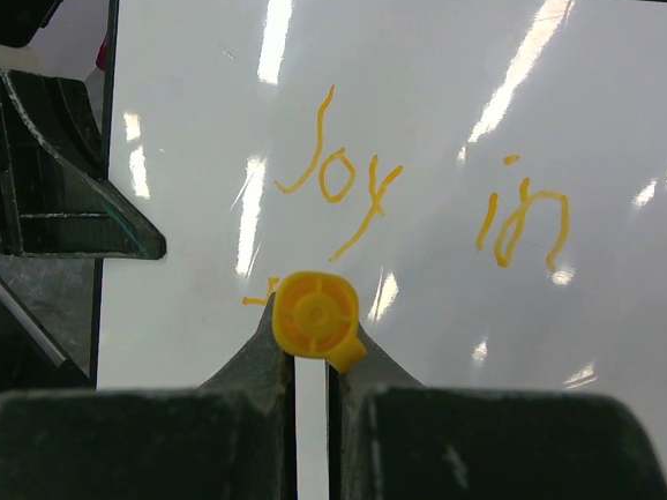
The distance separating the surface at x=428, y=180 and the surface at x=103, y=262 is roughly 8 inches.
Seen from the camera, the surface at x=7, y=363 lies at a depth of 15 inches.
The z-distance from the camera to the surface at x=621, y=139 is 7 inches.
